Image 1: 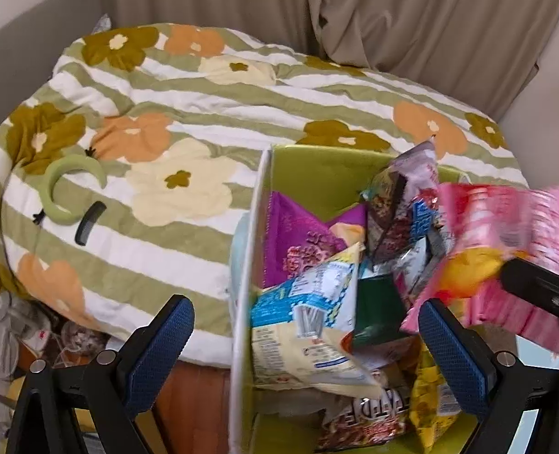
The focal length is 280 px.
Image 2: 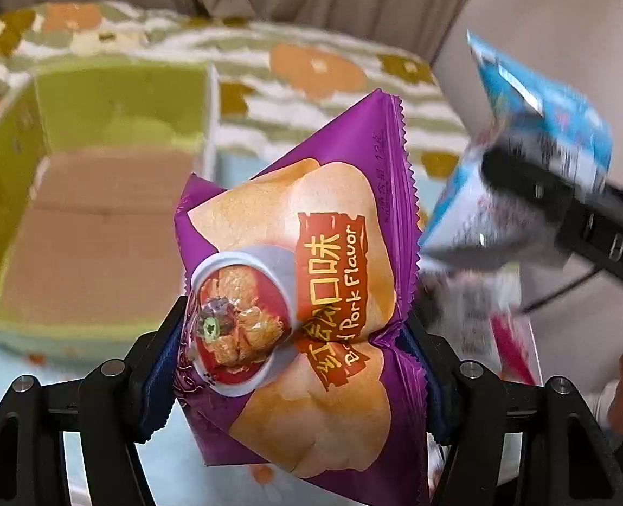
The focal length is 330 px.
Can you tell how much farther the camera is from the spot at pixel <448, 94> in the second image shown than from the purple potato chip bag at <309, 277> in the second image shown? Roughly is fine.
43 inches more distance.
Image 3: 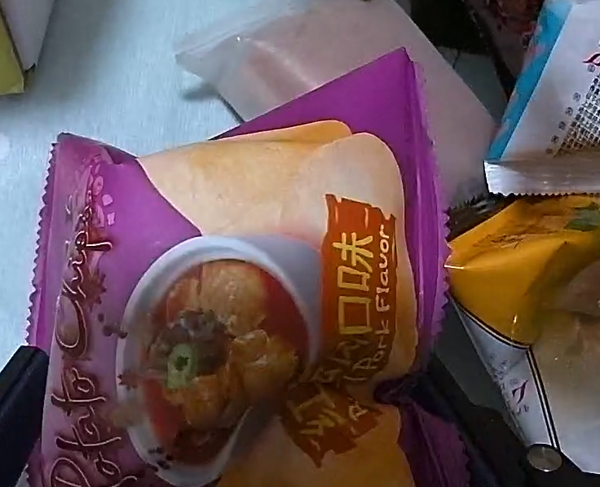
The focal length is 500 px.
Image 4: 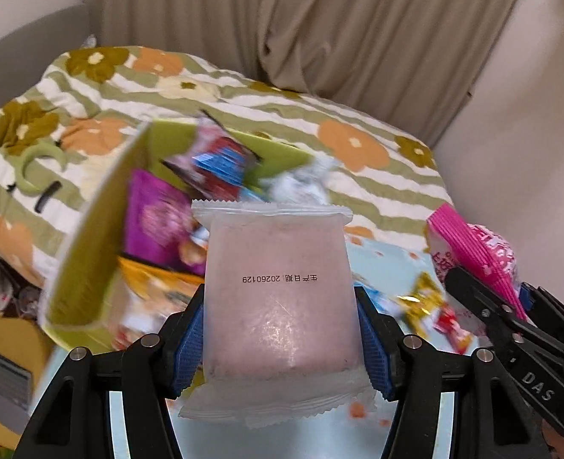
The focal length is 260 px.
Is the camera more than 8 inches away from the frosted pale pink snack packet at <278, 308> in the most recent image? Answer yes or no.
No.
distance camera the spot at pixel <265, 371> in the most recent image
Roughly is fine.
Its depth is about 4 inches.
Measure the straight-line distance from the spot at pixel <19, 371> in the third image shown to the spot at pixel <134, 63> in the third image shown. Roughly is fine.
Close to 4 inches.
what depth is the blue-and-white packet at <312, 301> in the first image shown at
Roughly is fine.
About 8 inches from the camera.
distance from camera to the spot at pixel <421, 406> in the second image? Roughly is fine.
3 inches.
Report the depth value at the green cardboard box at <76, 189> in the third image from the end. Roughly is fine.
I'd estimate 13 inches.
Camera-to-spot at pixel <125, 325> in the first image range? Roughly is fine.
20 inches.
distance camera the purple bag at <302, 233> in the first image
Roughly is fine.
It's 11 inches away.
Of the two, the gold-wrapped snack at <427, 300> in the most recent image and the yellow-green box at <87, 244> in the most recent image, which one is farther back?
The gold-wrapped snack is the farther one.
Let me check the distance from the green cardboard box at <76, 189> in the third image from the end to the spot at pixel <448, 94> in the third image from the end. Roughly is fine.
roughly 52 inches
